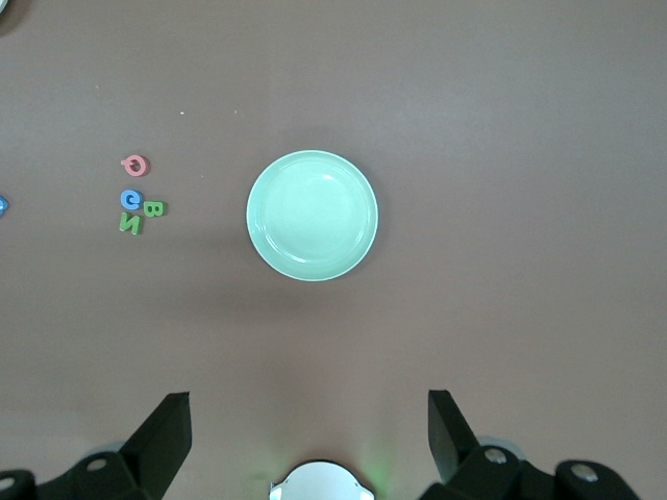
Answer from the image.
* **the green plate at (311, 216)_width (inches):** 8
